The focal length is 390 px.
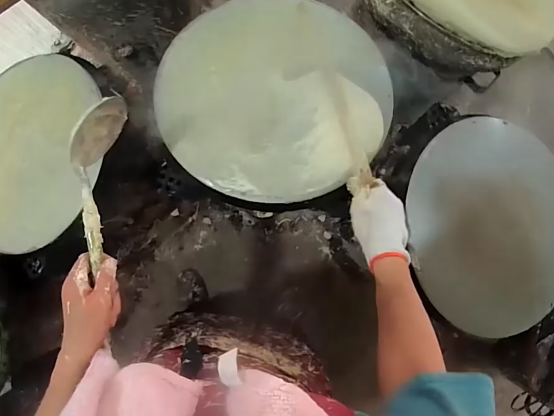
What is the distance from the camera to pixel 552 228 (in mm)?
600

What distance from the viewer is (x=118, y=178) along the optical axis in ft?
2.302

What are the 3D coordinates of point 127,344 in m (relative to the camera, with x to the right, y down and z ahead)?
(-0.558, 0.488, 1.292)

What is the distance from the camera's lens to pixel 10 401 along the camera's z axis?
765 millimetres

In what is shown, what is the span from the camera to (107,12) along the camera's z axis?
2.304 ft

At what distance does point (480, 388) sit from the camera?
0.359 m

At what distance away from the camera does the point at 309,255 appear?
1.322 m

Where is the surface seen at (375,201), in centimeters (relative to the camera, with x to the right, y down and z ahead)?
(13.5, -1.2, 52.1)

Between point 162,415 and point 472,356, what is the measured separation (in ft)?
4.034

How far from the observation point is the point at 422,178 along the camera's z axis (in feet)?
1.975

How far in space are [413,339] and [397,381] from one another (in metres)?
0.056

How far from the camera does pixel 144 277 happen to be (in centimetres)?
128.6

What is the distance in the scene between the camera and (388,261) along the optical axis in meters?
0.476

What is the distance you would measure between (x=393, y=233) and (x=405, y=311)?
11.3 centimetres

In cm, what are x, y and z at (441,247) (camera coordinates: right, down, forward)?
(27.3, 5.5, 59.8)
